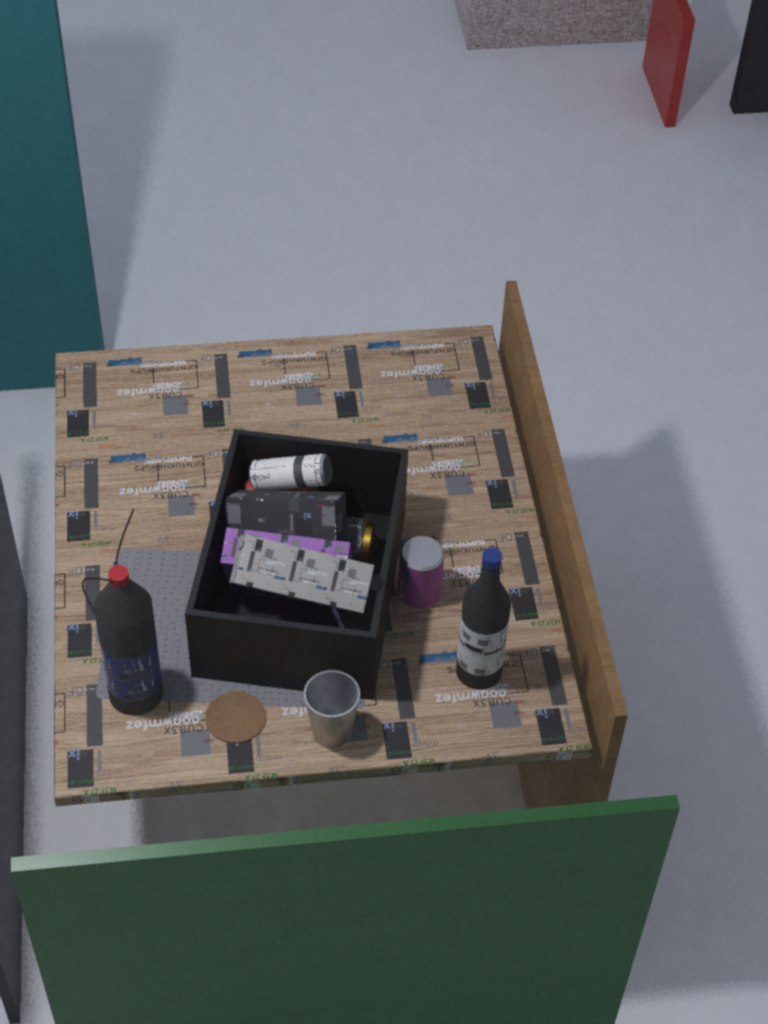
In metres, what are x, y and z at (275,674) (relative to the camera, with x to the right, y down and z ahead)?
(-0.174, 0.261, 2.726)

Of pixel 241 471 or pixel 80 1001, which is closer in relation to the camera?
pixel 80 1001

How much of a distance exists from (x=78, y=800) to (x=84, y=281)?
1701 millimetres

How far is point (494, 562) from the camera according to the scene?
2.550m

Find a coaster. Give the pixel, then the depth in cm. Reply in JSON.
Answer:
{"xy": [235, 717], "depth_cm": 271.1}

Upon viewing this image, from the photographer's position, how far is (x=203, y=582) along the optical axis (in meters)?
2.711

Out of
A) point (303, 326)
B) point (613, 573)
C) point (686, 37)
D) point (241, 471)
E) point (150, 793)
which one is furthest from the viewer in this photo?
point (686, 37)

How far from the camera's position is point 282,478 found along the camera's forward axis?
2847 millimetres

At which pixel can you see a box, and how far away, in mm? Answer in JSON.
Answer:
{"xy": [301, 573], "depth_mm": 2626}

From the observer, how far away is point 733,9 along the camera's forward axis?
5419mm

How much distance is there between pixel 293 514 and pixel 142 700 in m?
0.389

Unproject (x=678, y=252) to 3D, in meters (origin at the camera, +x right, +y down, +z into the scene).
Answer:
(0.805, -0.709, 4.641)

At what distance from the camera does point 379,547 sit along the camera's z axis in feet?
9.674

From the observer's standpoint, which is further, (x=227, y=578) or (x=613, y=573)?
(x=613, y=573)

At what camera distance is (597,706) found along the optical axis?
8.977 ft

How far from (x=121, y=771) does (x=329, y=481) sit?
0.592 metres

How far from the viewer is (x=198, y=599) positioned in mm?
2683

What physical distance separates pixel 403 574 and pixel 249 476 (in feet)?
1.019

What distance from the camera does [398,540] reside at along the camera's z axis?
9.500 feet
